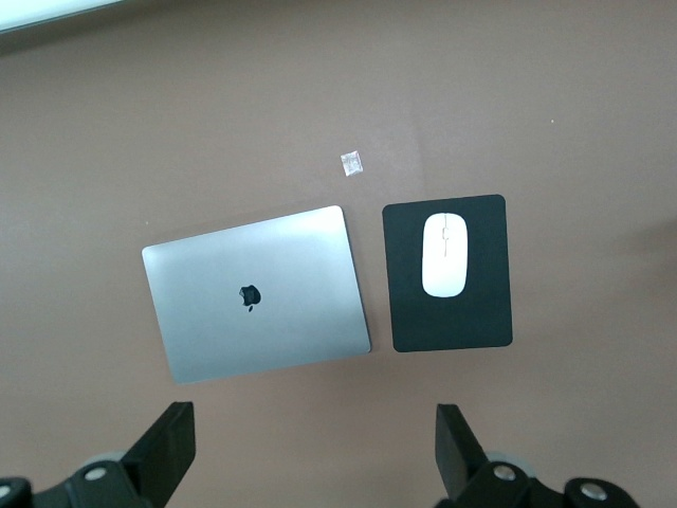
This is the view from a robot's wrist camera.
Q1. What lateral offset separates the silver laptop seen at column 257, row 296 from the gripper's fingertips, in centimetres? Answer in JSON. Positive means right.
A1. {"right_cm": -11}

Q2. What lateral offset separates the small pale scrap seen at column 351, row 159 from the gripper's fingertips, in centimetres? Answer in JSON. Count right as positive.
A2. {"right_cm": 2}

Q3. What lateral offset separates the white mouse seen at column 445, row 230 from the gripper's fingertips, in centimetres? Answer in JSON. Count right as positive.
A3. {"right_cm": 15}

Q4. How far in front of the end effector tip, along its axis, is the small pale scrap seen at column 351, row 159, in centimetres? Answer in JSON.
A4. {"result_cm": 41}

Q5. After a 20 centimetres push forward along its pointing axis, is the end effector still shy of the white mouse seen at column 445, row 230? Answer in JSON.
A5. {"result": true}

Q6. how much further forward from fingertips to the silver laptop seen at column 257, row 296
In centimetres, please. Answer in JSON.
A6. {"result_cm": 42}

